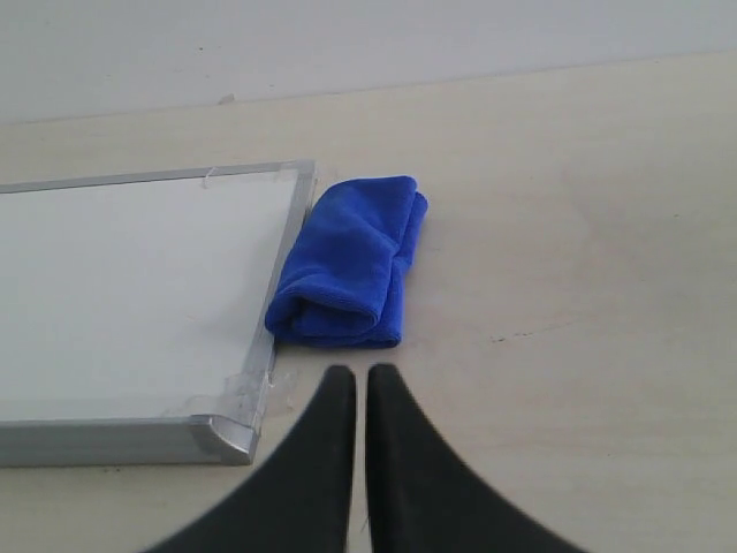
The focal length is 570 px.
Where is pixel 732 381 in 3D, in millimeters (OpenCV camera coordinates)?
(191, 68, 298)

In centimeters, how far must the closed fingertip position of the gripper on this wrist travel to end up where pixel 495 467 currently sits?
18.4

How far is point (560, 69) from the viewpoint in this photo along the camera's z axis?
642 millimetres

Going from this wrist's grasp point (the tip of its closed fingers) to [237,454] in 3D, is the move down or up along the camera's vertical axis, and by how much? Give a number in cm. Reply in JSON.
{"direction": "down", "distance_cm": 7.0}

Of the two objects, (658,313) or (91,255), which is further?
(91,255)

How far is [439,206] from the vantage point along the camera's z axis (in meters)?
0.458

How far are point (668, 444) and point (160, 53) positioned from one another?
2.049ft

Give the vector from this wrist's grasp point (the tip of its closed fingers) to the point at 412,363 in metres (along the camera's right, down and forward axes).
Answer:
(0.028, 0.034, 0.213)

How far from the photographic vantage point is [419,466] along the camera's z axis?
80 millimetres

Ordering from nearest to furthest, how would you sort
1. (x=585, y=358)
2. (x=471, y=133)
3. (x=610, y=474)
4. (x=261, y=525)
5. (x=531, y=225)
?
1. (x=261, y=525)
2. (x=610, y=474)
3. (x=585, y=358)
4. (x=531, y=225)
5. (x=471, y=133)

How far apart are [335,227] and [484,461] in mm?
180

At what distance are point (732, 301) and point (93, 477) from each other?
375mm

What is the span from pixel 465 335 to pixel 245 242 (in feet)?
0.644

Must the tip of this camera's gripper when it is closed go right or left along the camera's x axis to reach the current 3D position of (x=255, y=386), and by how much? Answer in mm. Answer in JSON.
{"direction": "left", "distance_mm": 64}

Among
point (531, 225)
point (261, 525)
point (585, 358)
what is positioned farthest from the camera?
point (531, 225)

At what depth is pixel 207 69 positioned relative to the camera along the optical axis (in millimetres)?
663

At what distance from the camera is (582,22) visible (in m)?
0.607

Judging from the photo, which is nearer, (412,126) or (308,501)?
(308,501)

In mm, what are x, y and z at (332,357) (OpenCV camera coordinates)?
(-21, 65, 347)

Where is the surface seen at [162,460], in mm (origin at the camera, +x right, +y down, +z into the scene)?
(-106, 108, 298)

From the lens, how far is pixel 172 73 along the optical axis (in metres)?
0.667

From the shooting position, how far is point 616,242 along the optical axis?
1.302 feet

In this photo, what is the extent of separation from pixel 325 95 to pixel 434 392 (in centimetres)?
45.2

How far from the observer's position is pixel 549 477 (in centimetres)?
27.0

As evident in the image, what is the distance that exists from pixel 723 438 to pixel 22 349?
16.43 inches

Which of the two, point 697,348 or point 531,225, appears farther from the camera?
point 531,225

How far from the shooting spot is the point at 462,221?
43.8 cm
